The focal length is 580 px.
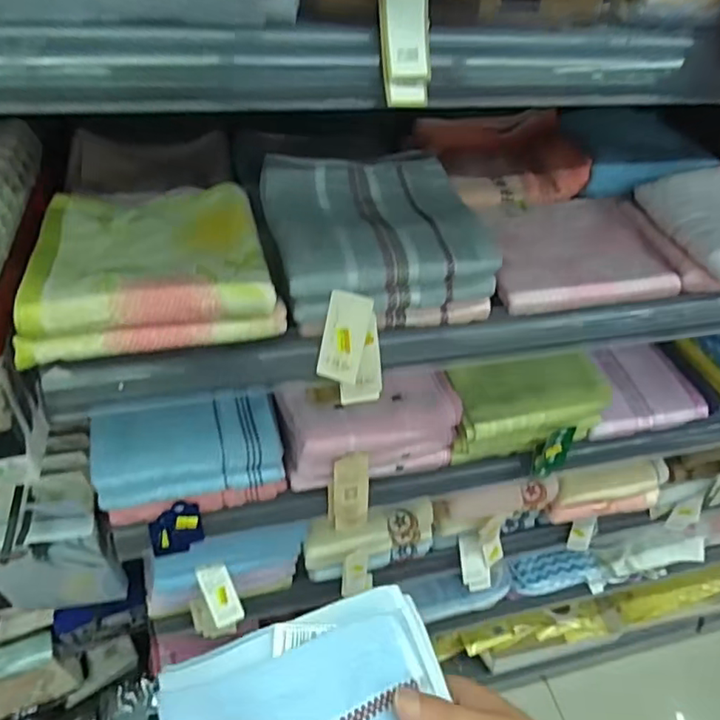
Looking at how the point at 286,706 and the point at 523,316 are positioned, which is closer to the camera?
the point at 286,706

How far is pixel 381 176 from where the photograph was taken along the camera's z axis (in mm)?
553

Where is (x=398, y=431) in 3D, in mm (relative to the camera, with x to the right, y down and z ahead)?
(42, 78, 634)

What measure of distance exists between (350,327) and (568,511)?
59.3 centimetres

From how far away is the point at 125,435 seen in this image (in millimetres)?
572

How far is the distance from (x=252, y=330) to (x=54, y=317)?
141 mm

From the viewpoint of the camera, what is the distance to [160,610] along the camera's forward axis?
75.6 centimetres

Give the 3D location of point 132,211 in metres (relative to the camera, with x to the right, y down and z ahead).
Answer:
(-0.206, -0.134, 0.522)

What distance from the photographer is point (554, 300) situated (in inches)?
21.50

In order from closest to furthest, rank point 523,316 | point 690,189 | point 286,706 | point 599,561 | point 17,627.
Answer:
point 286,706, point 523,316, point 690,189, point 17,627, point 599,561

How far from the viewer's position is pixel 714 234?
1.895ft

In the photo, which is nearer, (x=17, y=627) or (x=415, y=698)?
(x=415, y=698)

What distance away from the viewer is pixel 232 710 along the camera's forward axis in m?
0.313

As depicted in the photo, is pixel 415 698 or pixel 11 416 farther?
pixel 11 416

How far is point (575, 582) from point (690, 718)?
112.8 cm

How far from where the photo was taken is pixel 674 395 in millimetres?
814

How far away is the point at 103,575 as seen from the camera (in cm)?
66.6

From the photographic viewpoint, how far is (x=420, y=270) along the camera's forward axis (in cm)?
47.4

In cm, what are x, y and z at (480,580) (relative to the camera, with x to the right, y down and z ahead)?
(19.2, 35.0, 91.5)

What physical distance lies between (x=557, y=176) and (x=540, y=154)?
4.3 centimetres

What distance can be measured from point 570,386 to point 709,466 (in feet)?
1.409

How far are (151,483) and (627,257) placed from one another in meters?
0.532

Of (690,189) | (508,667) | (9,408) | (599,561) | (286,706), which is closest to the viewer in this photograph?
(286,706)
